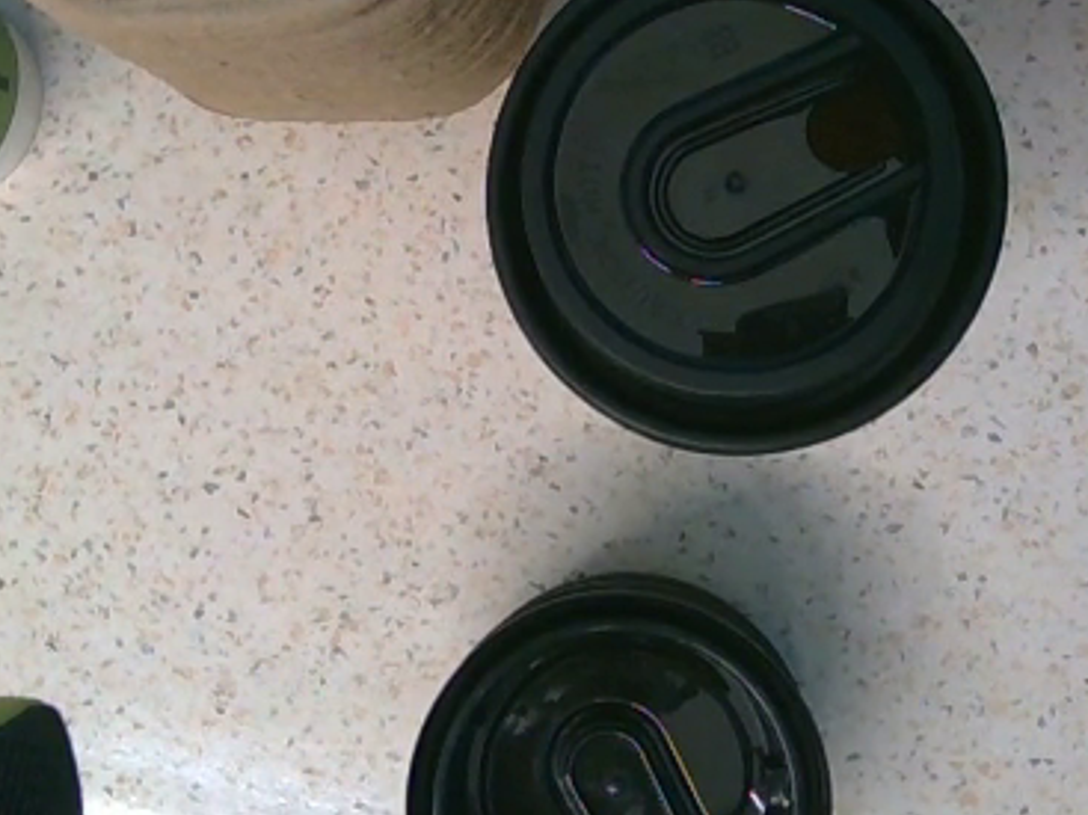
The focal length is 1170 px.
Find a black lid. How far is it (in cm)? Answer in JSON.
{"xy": [751, 146], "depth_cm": 18.6}
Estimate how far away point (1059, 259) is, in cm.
29.6
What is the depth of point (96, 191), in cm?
33.7
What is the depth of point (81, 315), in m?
0.335
